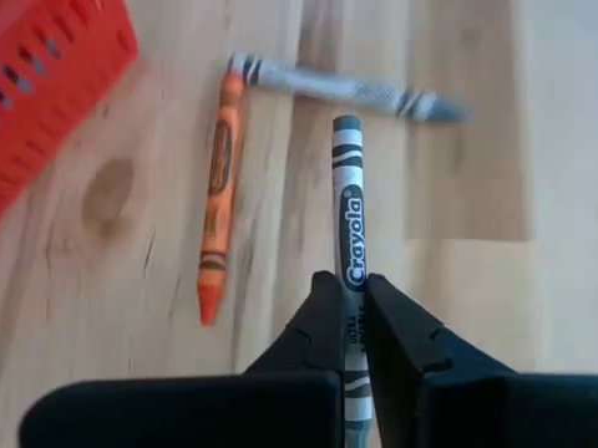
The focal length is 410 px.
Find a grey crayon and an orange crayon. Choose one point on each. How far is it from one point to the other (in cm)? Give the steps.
Grey crayon: at (421, 106), depth: about 15.1 cm
Orange crayon: at (228, 141), depth: about 14.7 cm
Gap in the image plane: about 7.3 cm
Depth gap = 15.1 - 14.7 = 0.4 cm
Distance = sqrt(gap in the image plane^2 + depth gap^2) = sqrt(7.3^2 + 0.4^2) = 7.3 cm
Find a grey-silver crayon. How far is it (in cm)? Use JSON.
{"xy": [346, 132], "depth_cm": 11.2}
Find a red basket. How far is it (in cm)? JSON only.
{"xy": [36, 60], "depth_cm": 12.0}
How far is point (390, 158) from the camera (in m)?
0.15
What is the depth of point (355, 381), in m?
0.10
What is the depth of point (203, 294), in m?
0.13
